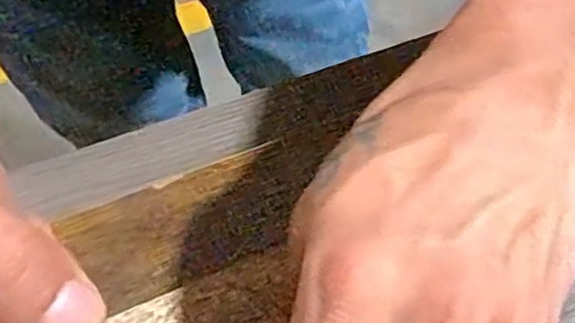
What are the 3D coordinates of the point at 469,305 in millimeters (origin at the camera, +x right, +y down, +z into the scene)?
(44, 35, 151)

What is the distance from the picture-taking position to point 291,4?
55.6cm

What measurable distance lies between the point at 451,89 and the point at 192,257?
0.100 meters

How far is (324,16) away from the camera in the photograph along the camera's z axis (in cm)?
57.8

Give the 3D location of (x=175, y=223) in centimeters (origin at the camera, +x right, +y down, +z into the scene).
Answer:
(-3.4, 2.0, 23.0)

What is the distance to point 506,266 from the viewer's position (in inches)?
6.21

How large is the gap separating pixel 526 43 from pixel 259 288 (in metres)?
0.108

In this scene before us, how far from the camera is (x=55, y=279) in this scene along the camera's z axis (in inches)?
7.39

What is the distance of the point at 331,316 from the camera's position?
154mm

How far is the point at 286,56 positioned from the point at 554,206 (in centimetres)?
44.5

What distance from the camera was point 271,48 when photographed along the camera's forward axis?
1.927 feet

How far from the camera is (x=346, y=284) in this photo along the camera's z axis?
155mm

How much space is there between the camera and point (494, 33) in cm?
17.9

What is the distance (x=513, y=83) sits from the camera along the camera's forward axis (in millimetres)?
176

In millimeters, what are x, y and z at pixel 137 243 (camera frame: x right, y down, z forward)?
(-45, 26, 227)
